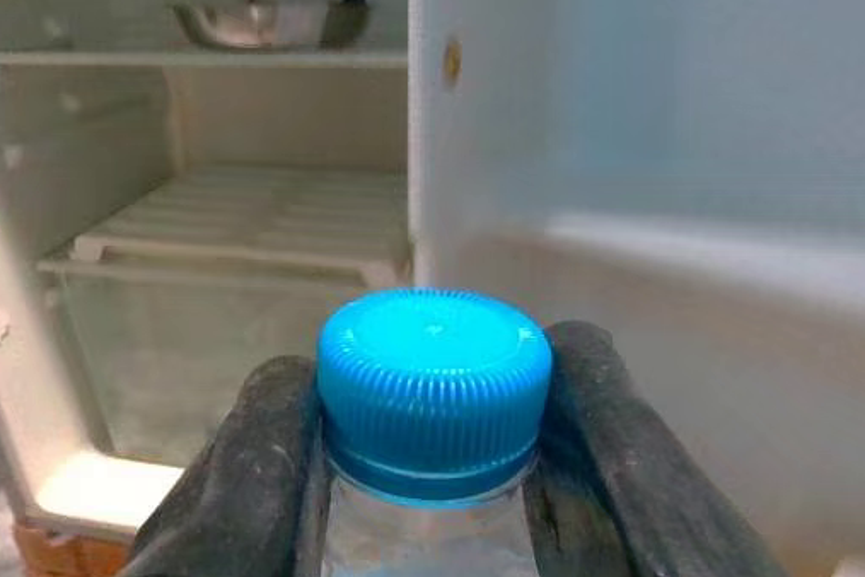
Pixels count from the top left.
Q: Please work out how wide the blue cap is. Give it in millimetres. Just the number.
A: 27
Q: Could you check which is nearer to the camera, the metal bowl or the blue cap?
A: blue cap
